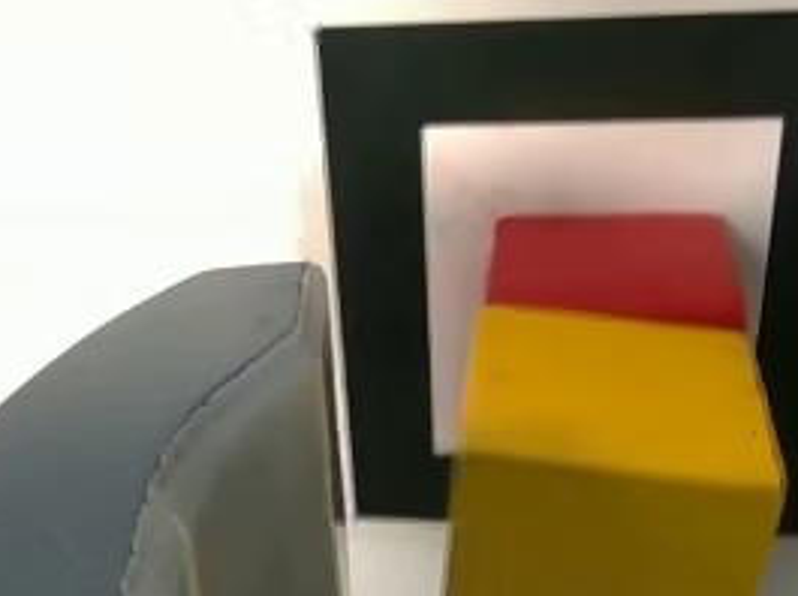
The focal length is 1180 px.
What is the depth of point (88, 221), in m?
0.232
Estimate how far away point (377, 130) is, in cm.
21.2
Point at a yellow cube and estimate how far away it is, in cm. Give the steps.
Pixel: (618, 474)
Opposite edges: (456, 485), (775, 528)
Size in the image = sqrt((775 - 456)^2 + (528 - 485)^2) = 322 px
Real size: about 4.0 cm
Depth = focal length * real size / size in the image = 1180 * 4.0 / 322 = 14.7 cm
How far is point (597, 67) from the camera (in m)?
0.199
